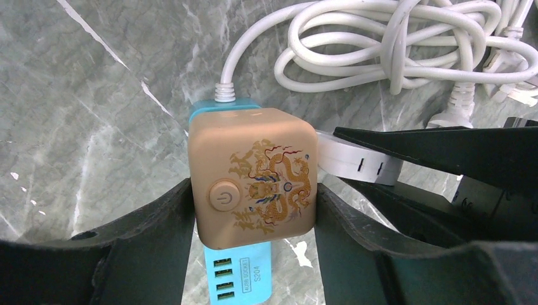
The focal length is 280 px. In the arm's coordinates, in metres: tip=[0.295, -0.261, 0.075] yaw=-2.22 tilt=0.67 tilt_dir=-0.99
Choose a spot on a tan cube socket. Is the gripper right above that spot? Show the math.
Tan cube socket: at (252, 146)
Where the gripper would land: (257, 186)
Offset right in the picture ≈ -0.007 m
Offset up in the picture ≈ 0.030 m
Picture right, in the arm's axes = (cos(yaw), sin(yaw)) = (cos(-2.22), sin(-2.22)) = (-0.605, -0.797)
Picture up, in the arm's axes = (-sin(yaw), cos(yaw)) = (0.797, -0.605)
Move = offset right · picture right + offset up · picture up = -0.007 · (-0.605, -0.797) + 0.030 · (0.797, -0.605) = (0.028, -0.013) m
Goal = tip + move = (0.295, -0.261) + (0.028, -0.013) = (0.323, -0.274) m
Distance to move = √(0.028² + (-0.013)²) = 0.031 m
Lined up (within 0.02 m)? 0.031 ≥ 0.02, so no
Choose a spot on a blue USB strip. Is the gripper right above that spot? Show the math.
Blue USB strip: at (238, 266)
Where the gripper would land: (257, 186)
Offset right in the picture ≈ -0.006 m
Offset up in the picture ≈ -0.078 m
Picture right, in the arm's axes = (cos(yaw), sin(yaw)) = (cos(-2.22), sin(-2.22)) = (-0.605, -0.797)
Picture up, in the arm's axes = (-sin(yaw), cos(yaw)) = (0.797, -0.605)
Move = offset right · picture right + offset up · picture up = -0.006 · (-0.605, -0.797) + (-0.078) · (0.797, -0.605) = (-0.059, 0.052) m
Goal = tip + move = (0.295, -0.261) + (-0.059, 0.052) = (0.236, -0.209) m
Distance to move = √((-0.059)² + 0.052²) = 0.079 m
Lined up (within 0.02 m)? 0.079 ≥ 0.02, so no
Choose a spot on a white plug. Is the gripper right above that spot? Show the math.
White plug: at (350, 161)
Where the gripper would land: (257, 186)
Offset right in the picture ≈ 0.043 m
Offset up in the picture ≈ 0.018 m
Picture right, in the arm's axes = (cos(yaw), sin(yaw)) = (cos(-2.22), sin(-2.22)) = (-0.605, -0.797)
Picture up, in the arm's axes = (-sin(yaw), cos(yaw)) = (0.797, -0.605)
Move = offset right · picture right + offset up · picture up = 0.043 · (-0.605, -0.797) + 0.018 · (0.797, -0.605) = (-0.012, -0.045) m
Goal = tip + move = (0.295, -0.261) + (-0.012, -0.045) = (0.283, -0.306) m
Distance to move = √((-0.012)² + (-0.045)²) = 0.047 m
Lined up (within 0.02 m)? 0.047 ≥ 0.02, so no
